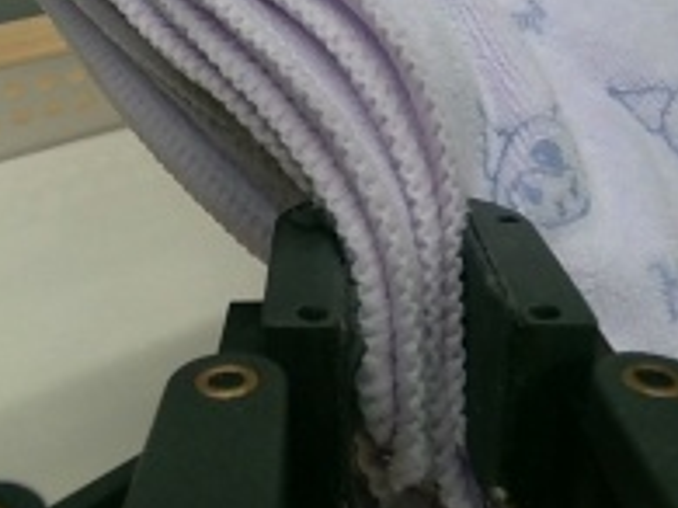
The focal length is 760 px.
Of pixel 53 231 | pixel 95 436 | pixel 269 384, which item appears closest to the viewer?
pixel 269 384

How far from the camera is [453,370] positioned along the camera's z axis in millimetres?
94

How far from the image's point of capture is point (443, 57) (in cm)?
10.5

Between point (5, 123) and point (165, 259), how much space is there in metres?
0.103

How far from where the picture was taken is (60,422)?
0.278m

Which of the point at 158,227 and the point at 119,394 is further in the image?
the point at 158,227

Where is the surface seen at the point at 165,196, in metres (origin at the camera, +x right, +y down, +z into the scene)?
(-0.083, -0.027, 0.356)

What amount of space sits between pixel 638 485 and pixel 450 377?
3.4 cm

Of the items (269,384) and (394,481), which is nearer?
(269,384)

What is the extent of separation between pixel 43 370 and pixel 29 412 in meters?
0.018

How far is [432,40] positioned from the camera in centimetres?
10.4

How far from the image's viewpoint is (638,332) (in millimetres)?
118

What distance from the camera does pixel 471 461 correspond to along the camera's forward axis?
92mm

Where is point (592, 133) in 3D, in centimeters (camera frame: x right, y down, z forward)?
(4.5, -2.1, 13.4)

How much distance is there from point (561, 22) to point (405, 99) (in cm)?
6.7

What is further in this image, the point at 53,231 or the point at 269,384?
the point at 53,231

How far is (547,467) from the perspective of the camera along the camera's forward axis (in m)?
0.082

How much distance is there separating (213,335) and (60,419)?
66mm

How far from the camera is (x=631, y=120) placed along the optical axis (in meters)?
0.142

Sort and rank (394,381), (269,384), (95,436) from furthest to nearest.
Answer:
(95,436), (394,381), (269,384)

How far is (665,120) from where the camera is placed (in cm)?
14.6

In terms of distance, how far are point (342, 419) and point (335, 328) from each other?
1.1 centimetres

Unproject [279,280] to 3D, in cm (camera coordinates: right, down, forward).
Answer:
(-0.7, 0.3, 8.4)
